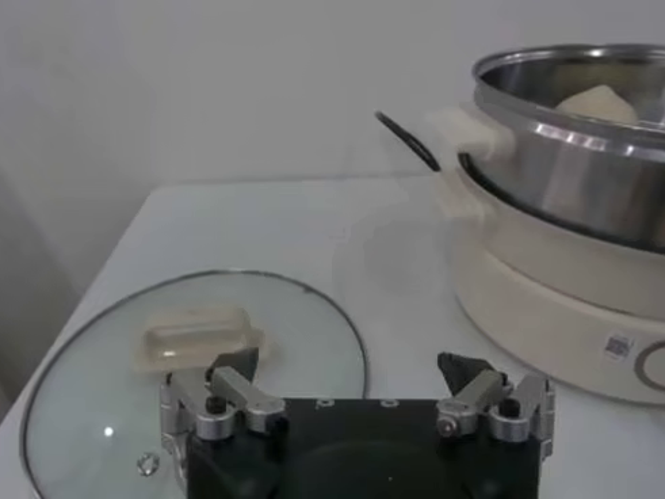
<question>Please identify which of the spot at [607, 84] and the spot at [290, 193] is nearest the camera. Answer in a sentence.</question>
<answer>I'd say the spot at [607, 84].</answer>
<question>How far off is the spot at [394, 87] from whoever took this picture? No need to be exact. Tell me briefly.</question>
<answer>Somewhere near 63 centimeters.</answer>
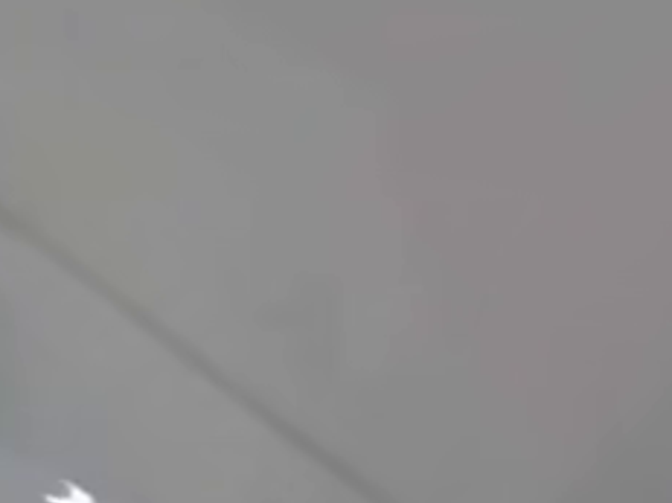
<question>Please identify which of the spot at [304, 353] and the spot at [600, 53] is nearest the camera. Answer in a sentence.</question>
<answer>I'd say the spot at [600, 53].</answer>
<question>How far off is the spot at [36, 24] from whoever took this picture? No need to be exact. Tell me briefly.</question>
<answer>Somewhere near 66 centimeters.</answer>
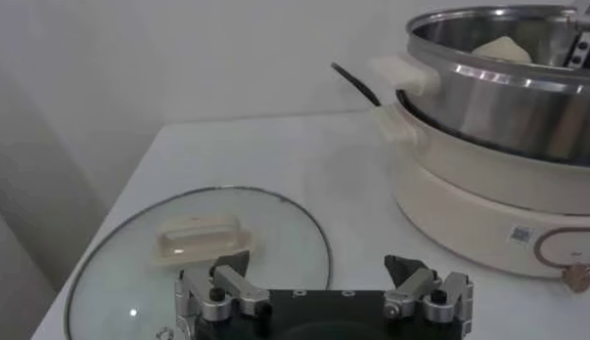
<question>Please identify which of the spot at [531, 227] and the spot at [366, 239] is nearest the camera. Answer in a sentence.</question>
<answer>I'd say the spot at [531, 227].</answer>
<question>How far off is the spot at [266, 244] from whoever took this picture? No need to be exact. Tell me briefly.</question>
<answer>Somewhere near 40 centimeters.</answer>
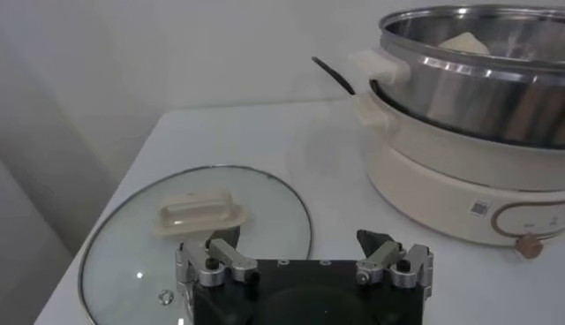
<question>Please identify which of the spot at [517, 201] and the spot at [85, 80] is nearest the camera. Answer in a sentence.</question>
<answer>I'd say the spot at [517, 201].</answer>
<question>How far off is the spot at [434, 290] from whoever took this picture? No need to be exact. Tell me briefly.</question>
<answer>Somewhere near 31 centimeters.</answer>
